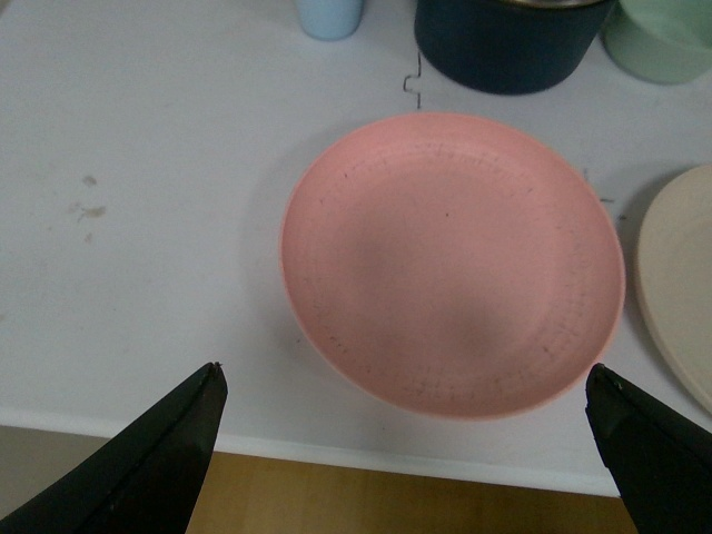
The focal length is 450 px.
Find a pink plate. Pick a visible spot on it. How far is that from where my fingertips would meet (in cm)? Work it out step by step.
Where the fingertips would meet: pixel (394, 366), depth ≈ 10.2 cm
Pink plate: pixel (453, 260), depth ≈ 32.0 cm
Ahead = object depth − fingertip depth = 32.0 − 10.2 = 21.8 cm
Right of the fingertips ≈ 6.2 cm
Down from the fingertips ≈ -3.0 cm
Distance = √(ahead² + right² + down²) = √(21.8² + 6.2² + (-3.0)²) = 22.9 cm
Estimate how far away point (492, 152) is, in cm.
34.3
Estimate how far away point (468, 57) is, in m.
0.369
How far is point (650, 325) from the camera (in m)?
0.286
